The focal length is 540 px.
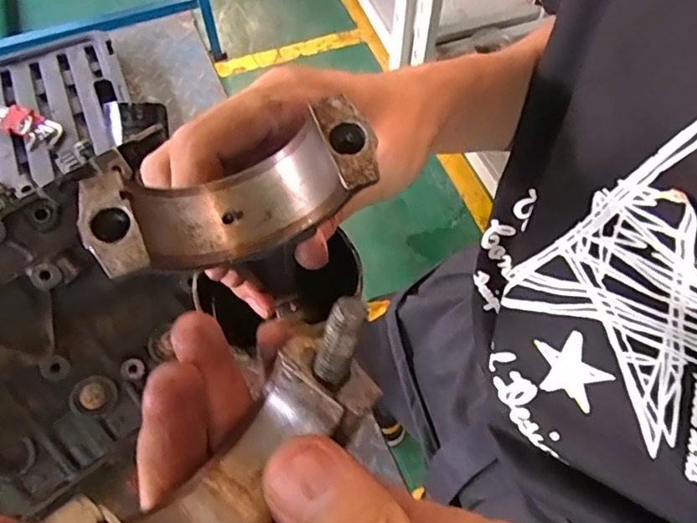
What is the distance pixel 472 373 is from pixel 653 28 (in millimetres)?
274

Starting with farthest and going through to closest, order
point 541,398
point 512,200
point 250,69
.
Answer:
1. point 250,69
2. point 512,200
3. point 541,398

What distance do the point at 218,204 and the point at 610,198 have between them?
0.573 feet

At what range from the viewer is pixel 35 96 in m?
0.981

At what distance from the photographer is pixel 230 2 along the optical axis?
2.231 metres

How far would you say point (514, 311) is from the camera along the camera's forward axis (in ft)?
1.010

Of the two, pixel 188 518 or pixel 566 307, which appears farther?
pixel 566 307

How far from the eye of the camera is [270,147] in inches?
7.60

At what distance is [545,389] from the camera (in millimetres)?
302

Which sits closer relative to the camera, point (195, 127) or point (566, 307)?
point (195, 127)

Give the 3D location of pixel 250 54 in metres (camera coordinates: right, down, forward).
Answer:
(-0.366, -0.774, 2.024)

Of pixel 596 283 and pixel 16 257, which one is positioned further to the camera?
pixel 16 257

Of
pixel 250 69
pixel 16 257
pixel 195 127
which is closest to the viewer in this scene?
pixel 195 127

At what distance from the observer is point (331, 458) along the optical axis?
12.1cm

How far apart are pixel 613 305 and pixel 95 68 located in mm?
1008

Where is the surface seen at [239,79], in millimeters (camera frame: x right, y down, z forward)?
(-416, -693, 2052)

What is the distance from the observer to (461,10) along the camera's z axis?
2037mm

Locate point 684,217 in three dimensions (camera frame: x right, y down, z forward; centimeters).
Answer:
(13.0, -1.7, 20.9)

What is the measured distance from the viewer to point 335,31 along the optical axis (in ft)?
7.061

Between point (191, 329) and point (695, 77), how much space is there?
0.202m

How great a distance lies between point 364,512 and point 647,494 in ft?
0.724

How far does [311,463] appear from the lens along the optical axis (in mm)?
119

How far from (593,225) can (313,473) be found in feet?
0.639
